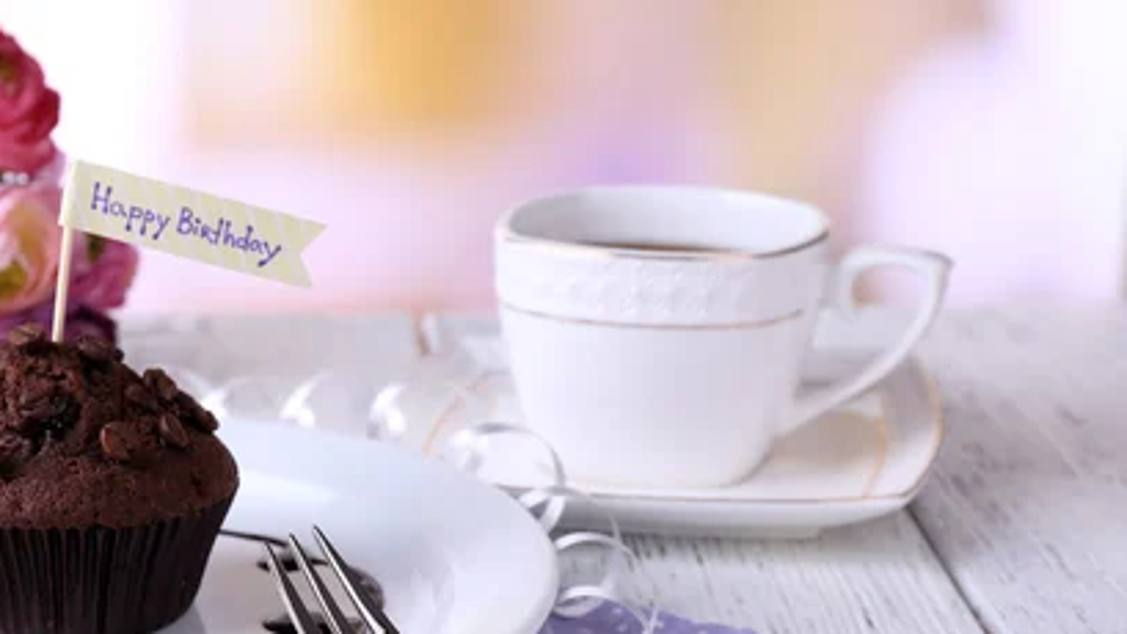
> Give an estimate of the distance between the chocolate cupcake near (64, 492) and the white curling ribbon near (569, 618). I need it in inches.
The distance is about 4.4 inches.
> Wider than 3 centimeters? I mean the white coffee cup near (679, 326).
Yes
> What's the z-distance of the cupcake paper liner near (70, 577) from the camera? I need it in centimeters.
Around 60.6 centimeters.
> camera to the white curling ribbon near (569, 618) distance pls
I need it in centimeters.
63.2 centimeters or so.
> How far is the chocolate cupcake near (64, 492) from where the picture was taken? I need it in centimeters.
Estimated at 60.6 centimeters.
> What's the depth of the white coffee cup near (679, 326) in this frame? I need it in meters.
Roughly 0.673 meters from the viewpoint.
